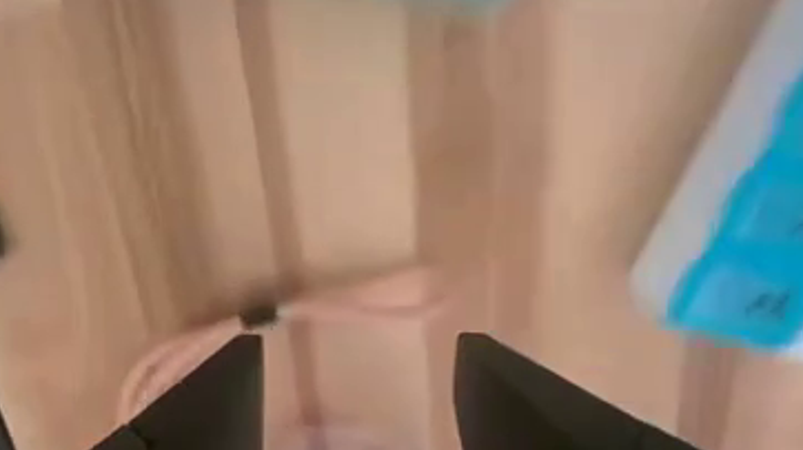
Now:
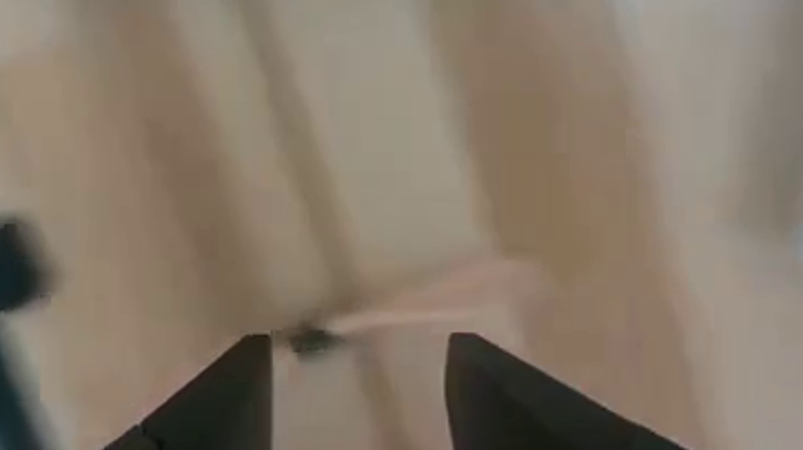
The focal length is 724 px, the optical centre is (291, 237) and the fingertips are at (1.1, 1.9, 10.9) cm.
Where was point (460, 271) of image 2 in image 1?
[389, 276]
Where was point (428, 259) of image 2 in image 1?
[364, 263]
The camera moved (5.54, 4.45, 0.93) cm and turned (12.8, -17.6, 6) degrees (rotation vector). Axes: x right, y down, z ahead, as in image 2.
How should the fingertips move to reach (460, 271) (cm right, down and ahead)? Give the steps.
Match in image 1: (389, 276)
Lens distortion: small
Corrected for the turn = (389, 276) rotated by (-12.8, 17.6, -6) degrees = (656, 431)
Disparity in x = 656 − 460 = 196 px
Pixels from centre = 656 − 291 = 365 px
Depth = (focal length × move right − pixels from centre × move ahead) / disparity = (724 × 5.54 − 365 × 0.93) / 196 = (4010.96 − 339.45) / 196 = 3671.51 / 196 = 18.7 cm
Right of the camera = (x − centre x) × depth / focal length = (460 − 291) × 18.7 / 724 = 4.4 cm
Down from the camera = (y − centre y) × depth / focal length = (271 − 237) × 18.7 / 724 = 0.9 cm
Offset = (right, down, depth) − fingertips = (4.4, 0.9, 18.7) − (1.1, 1.9, 10.9) = (3.3, -1.0, 7.8) cm
Between the fingers? no
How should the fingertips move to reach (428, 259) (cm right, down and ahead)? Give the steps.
Match in image 1: (364, 263)
Lens distortion: small
Corrected for the turn = (364, 263) rotated by (-12.8, 17.6, -6) degrees = (623, 418)
Disparity in x = 623 − 428 = 195 px
Pixels from centre = 623 − 291 = 332 px
Depth = (focal length × move right − pixels from centre × move ahead) / disparity = (724 × 5.54 − 332 × 0.93) / 195 = (4010.96 − 308.76) / 195 = 3702.2 / 195 = 19.0 cm
Right of the camera = (x − centre x) × depth / focal length = (428 − 291) × 19.0 / 724 = 3.6 cm
Down from the camera = (y − centre y) × depth / focal length = (259 − 237) × 19.0 / 724 = 0.6 cm
Offset = (right, down, depth) − fingertips = (3.6, 0.6, 19.0) − (1.1, 1.9, 10.9) = (2.5, -1.3, 8.1) cm
Between the fingers? no
